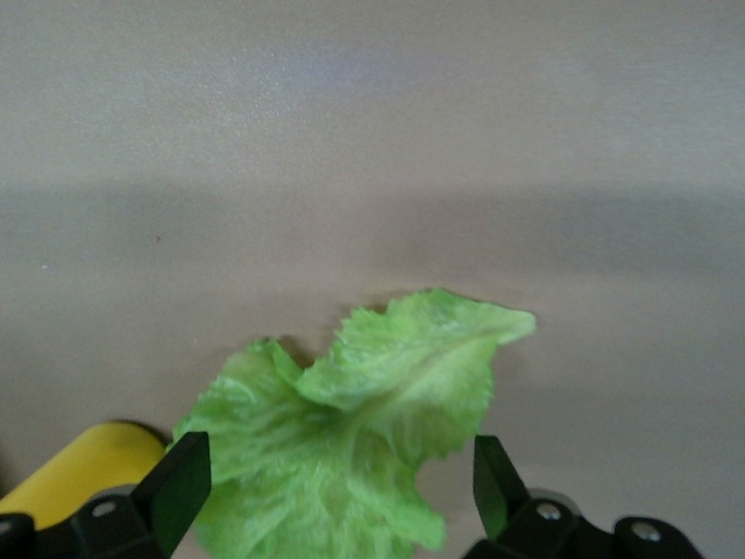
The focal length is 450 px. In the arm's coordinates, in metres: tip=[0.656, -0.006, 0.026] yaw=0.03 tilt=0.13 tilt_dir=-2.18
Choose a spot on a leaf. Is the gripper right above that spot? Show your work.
Leaf: at (349, 448)
Spot straight below the gripper: (349, 430)
Gap right in the image: about 0.000 m
Gap up in the image: about -0.007 m
Image right, in the arm's axes = (cos(yaw), sin(yaw)) = (cos(0.03), sin(0.03)) = (1.000, 0.030)
Image up, in the arm's axes = (-sin(yaw), cos(yaw)) = (-0.030, 1.000)
Move = gap right * image right + gap up * image up = 0.000 * (1.000, 0.030) + (-0.007) * (-0.030, 1.000) = (0.000, -0.007) m
Target = tip + move = (0.656, -0.006) + (0.000, -0.007) = (0.656, -0.013) m
Distance to move = sqrt(0.000^2 + (-0.007)^2) = 0.007 m
Lined up (within 0.02 m)? 0.007 < 0.02, so yes
